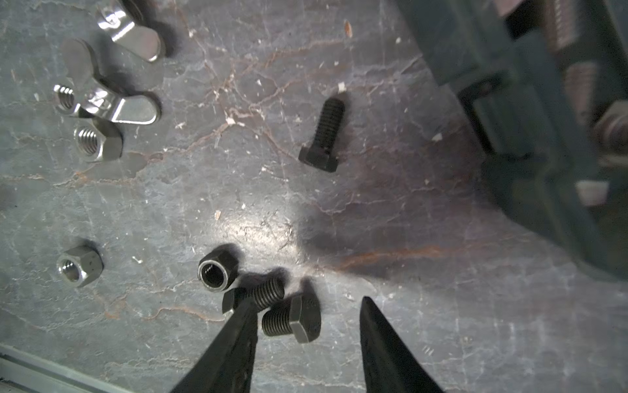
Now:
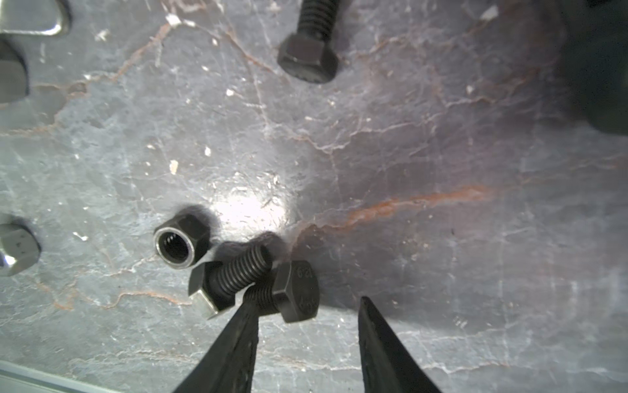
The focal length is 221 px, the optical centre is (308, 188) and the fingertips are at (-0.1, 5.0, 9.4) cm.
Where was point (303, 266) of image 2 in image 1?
[310, 298]
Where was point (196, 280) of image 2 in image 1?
[228, 302]
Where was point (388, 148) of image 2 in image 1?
[372, 215]
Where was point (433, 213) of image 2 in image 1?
[404, 263]
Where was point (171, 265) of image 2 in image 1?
[207, 288]
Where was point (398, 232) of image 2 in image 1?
[379, 275]
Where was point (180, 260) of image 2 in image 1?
[216, 286]
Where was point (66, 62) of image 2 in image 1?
[152, 139]
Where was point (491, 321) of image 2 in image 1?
[452, 351]
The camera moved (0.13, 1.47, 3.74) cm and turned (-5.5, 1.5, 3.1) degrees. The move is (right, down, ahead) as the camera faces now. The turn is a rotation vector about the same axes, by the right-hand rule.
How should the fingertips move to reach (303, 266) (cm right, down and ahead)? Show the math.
Match in image 1: (310, 298)
Lens distortion: small
Without the rotation = (310, 298) rotated by (5.5, -1.5, -3.1) degrees = (309, 273)
Parallax in y = 273 − 266 = 7 px, too small to triangulate
Depth by eye ≈ 9.8 cm
Right of the camera ≈ -0.2 cm
Down from the camera ≈ 3.2 cm
Offset = (right, down, depth) − fingertips = (-0.2, 3.2, 9.8) − (-0.1, 5.0, 9.4) = (-0.1, -1.8, 0.4) cm
Is that point where the fingertips would close? maybe
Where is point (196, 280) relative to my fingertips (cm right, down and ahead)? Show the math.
Match in image 1: (228, 302)
Lens distortion: small
Without the rotation = (228, 302) rotated by (5.5, -1.5, -3.1) degrees = (231, 281)
Parallax in x = 231 − 196 = 35 px
Pixels from centre = 231 − 308 = -77 px
Depth = (focal length × move right − pixels from centre × move ahead) / parallax = (221 × 0.13 − (-77) × 3.74) / 35 = (28.73 − (-287.98)) / 35 = 316.71 / 35 = 9.0 cm
Right of the camera ≈ -4.6 cm
Down from the camera ≈ 3.5 cm
Offset = (right, down, depth) − fingertips = (-4.6, 3.5, 9.0) − (-0.1, 5.0, 9.4) = (-4.5, -1.5, -0.4) cm
Is that point where the fingertips would close? maybe
